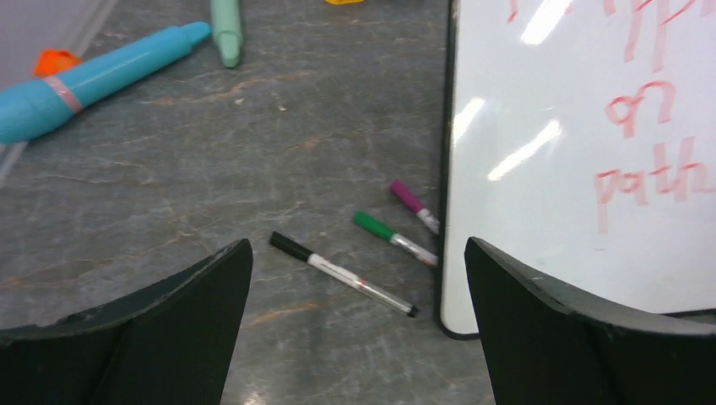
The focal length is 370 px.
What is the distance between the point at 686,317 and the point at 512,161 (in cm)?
22.1

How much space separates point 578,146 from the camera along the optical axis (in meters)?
0.246

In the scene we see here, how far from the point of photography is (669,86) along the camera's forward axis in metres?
0.242

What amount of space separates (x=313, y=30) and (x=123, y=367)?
18.60 inches

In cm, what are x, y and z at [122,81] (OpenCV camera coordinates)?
(-24.7, -12.6, 37.1)

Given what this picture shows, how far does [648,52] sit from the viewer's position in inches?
9.18

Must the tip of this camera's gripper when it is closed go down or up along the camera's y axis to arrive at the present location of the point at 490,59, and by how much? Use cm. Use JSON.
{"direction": "up", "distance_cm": 10.7}

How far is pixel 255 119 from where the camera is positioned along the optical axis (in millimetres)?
387

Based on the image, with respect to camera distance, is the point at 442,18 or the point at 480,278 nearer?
the point at 480,278

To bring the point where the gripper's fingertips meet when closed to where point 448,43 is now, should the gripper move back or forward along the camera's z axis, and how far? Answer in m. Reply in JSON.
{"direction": "forward", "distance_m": 0.066}

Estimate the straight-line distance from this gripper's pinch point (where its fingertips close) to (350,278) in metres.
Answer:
0.160

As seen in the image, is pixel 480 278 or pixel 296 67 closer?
pixel 480 278

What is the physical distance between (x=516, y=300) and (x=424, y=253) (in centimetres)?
21.5

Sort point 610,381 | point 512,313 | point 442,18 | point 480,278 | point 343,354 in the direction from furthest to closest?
point 442,18 → point 343,354 → point 480,278 → point 512,313 → point 610,381

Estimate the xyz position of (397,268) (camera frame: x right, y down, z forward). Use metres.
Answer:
(0.029, 0.056, 0.321)

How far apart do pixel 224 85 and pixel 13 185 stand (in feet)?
0.691

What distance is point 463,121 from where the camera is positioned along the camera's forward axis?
9.08 inches

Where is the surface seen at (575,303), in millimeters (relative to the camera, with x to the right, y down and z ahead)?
(49, 23, 85)

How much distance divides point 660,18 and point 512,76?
10.2 cm

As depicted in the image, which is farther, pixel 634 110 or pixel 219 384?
pixel 634 110

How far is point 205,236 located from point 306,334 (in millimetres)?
123

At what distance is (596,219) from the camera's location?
26.4 centimetres

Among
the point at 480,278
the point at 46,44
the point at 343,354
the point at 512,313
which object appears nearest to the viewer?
the point at 512,313

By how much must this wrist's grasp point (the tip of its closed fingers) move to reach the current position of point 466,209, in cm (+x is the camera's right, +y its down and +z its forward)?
(7.1, -1.5, 9.8)

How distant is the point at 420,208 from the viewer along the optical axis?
34.5 centimetres

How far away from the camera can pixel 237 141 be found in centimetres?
37.0

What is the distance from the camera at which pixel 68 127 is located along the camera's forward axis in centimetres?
35.7
